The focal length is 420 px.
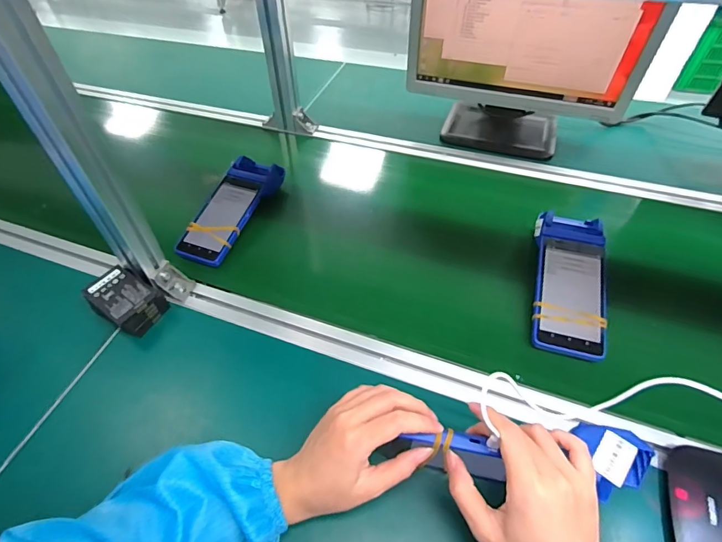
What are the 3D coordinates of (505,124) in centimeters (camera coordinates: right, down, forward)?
(28.1, -28.7, 83.1)

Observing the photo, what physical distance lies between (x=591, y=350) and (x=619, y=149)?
472mm

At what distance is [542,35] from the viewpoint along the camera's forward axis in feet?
2.222

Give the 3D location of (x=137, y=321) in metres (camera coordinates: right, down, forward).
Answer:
(-0.286, 0.064, 0.522)

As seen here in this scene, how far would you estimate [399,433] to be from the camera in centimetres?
37.1

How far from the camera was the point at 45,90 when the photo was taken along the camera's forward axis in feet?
1.216

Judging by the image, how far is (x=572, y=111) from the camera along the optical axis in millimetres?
764

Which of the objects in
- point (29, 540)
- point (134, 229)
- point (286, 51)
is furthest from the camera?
point (286, 51)

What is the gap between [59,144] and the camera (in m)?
0.408

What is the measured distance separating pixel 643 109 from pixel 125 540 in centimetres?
105.6

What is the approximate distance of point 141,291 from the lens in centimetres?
53.7

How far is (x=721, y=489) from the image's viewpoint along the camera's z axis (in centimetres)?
41.8

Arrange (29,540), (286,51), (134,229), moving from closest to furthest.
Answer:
(29,540) → (134,229) → (286,51)

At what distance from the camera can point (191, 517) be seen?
0.362m

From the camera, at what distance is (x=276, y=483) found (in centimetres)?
39.2

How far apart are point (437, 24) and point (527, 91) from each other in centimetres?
19.9

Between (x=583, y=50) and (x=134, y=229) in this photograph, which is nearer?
(x=134, y=229)

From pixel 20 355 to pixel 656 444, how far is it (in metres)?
0.766

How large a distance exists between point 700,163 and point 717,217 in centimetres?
10.1

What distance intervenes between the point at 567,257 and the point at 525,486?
0.333 metres

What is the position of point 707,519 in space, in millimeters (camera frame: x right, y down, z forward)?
(315, 226, 412)

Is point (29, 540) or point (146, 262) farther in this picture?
point (146, 262)
